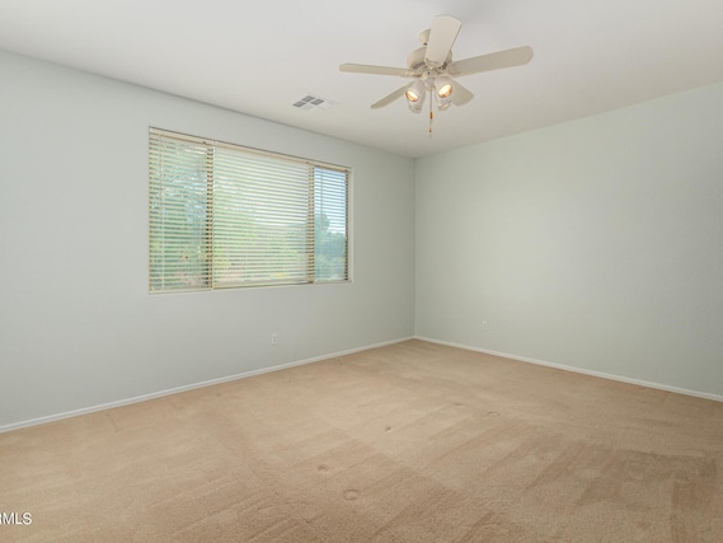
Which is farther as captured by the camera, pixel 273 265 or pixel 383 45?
pixel 273 265

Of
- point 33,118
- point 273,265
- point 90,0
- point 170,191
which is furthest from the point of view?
point 273,265

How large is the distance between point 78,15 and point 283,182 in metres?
2.30

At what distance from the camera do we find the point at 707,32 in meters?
2.57

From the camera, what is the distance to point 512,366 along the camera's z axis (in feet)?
14.5

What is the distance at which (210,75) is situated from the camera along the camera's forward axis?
3063mm

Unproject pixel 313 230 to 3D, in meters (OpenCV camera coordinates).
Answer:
(-0.62, -0.52, 4.65)

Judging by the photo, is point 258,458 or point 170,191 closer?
point 258,458

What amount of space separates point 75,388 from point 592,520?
3.64 metres

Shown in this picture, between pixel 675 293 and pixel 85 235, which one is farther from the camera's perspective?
pixel 675 293

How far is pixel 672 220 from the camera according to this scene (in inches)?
143

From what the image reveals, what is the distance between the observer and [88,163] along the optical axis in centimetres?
296

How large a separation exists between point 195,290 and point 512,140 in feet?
13.8

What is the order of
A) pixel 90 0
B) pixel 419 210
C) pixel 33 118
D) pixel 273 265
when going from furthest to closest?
pixel 419 210 > pixel 273 265 > pixel 33 118 > pixel 90 0

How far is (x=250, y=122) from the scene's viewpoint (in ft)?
13.0

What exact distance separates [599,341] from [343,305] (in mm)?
2977

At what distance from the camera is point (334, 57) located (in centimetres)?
281

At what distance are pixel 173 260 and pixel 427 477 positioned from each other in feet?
9.51

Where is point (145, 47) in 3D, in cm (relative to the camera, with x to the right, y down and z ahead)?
(-159, -164, 264)

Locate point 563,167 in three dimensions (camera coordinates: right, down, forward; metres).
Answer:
(2.33, -1.21, 4.33)

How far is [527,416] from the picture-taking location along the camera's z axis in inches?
119

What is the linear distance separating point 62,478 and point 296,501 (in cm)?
141

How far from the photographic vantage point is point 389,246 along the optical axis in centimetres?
549
